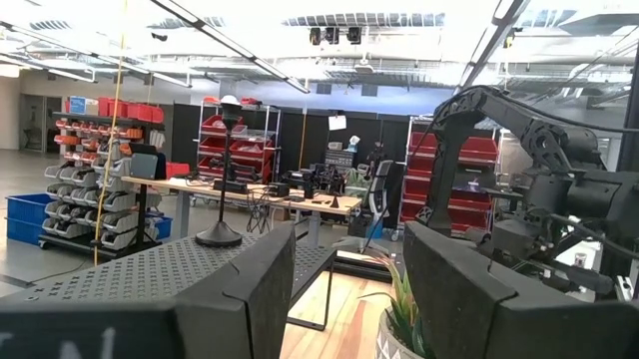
Operator: Which direction, left or right, aligns the end effector with the plant at 406,328?
Robot: right
Operator: Question for the scene: gripper goes 7 cm ahead in its facing direction — is the plant at 406,328 still beyond it?
Robot: Yes.
Operator: In the eye-in-hand camera, how far vertically is the plant at 406,328 from the gripper's approach line in cm? No need to be exact. Count down as positive.
Robot: 17
